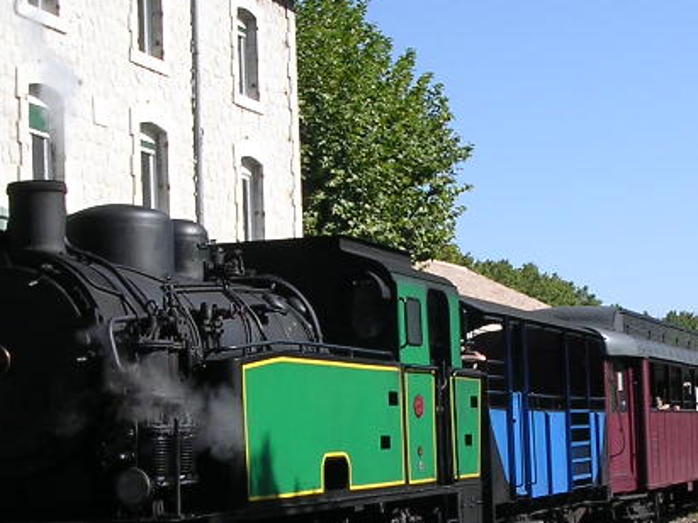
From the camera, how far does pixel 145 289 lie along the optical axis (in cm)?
963

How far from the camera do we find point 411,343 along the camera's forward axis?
11811 millimetres

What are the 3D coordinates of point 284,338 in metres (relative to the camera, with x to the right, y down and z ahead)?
(-0.44, 0.53, 10.58)

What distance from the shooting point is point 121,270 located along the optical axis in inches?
378

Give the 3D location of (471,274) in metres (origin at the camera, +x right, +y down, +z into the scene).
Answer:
(3.13, 0.33, 39.67)

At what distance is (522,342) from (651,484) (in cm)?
564

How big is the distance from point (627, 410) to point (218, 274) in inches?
374

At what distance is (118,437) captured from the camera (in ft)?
28.8

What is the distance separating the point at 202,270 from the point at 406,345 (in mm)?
1736

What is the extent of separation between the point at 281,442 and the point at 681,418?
13897 mm

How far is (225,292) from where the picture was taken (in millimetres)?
10218

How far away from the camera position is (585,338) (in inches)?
682

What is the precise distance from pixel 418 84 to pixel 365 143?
382cm

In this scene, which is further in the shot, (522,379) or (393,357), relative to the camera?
(522,379)

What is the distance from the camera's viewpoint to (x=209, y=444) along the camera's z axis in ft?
29.9

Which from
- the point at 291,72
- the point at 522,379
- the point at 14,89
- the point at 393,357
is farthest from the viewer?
the point at 291,72

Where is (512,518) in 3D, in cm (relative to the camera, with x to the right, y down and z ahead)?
(157, 248, 1487)

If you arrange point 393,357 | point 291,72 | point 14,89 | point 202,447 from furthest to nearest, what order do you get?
point 291,72
point 14,89
point 393,357
point 202,447

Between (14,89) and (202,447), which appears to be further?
(14,89)

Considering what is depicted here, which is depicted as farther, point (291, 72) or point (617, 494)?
point (291, 72)

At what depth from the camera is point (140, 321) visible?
896cm

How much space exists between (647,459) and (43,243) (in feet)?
40.2

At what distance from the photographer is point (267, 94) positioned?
24.6 meters
